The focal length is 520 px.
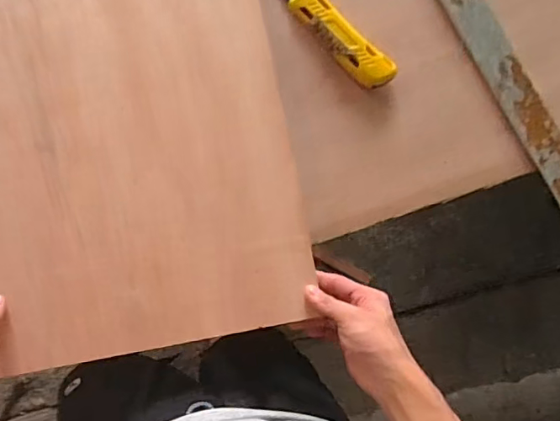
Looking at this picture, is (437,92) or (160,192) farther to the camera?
(437,92)

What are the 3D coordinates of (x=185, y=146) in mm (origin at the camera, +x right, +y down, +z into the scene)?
(-99, -64, 535)

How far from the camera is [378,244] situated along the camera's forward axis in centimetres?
140.2

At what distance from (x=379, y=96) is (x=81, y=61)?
1.044 ft

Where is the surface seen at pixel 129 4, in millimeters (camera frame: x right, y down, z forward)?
(-160, -213, 554)

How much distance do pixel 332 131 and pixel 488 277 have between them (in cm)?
96.0

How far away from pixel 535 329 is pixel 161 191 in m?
1.208

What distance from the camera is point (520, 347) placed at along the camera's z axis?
1.432 metres

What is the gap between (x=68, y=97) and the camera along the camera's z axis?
20.75 inches

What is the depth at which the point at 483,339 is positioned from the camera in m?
1.432

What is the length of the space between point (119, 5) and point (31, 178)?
204mm

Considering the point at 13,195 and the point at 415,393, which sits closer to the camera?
the point at 415,393

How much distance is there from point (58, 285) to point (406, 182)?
0.388 m

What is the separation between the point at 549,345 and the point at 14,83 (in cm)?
139.4

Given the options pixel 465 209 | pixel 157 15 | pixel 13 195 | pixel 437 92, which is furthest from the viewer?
pixel 465 209

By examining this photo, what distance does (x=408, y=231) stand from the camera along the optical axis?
1403mm

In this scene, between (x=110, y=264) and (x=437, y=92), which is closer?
(x=110, y=264)

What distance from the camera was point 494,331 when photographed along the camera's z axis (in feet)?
4.696

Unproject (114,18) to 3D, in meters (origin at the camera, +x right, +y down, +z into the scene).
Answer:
(-0.176, -0.199, 0.550)

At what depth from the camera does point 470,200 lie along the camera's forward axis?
4.529 ft

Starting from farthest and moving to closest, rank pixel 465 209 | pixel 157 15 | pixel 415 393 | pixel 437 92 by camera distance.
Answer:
pixel 465 209
pixel 437 92
pixel 157 15
pixel 415 393

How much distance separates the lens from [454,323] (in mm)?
1436

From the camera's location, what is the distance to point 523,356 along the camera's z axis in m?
1.436
